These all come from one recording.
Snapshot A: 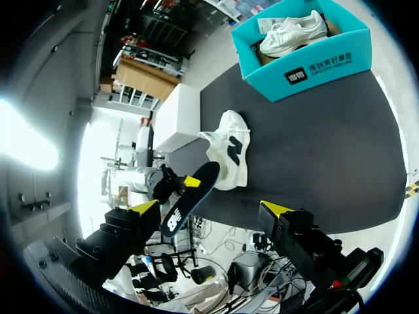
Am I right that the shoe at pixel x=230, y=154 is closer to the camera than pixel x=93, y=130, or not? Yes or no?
yes
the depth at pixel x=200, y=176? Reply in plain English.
That's 0.40 m.
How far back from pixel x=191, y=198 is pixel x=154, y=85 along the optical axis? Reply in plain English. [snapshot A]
Something like 2.76 m.
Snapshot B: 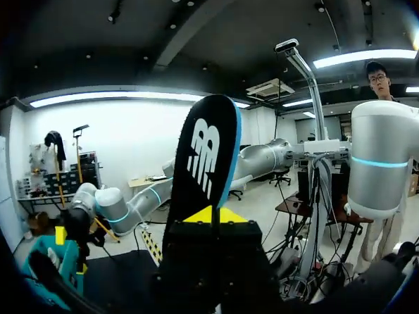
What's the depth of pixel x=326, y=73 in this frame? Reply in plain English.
Somewhere near 2.56 m.
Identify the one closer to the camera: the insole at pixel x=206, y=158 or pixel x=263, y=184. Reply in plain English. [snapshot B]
The insole at pixel x=206, y=158 is the nearer one.
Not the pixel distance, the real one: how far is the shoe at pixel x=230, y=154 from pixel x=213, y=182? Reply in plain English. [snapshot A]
Somewhere around 0.12 m.
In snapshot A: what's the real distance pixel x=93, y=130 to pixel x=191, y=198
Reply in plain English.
Roughly 5.16 m in a straight line.
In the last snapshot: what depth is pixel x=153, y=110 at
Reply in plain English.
Estimated at 3.08 m.
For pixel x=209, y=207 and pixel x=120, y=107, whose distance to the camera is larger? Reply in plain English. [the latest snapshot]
Pixel x=120, y=107 is further away.
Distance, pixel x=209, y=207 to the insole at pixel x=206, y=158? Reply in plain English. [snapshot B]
Straight line: 0.05 m.
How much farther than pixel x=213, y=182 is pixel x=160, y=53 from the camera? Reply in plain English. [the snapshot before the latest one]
I'd say 2.30 m.
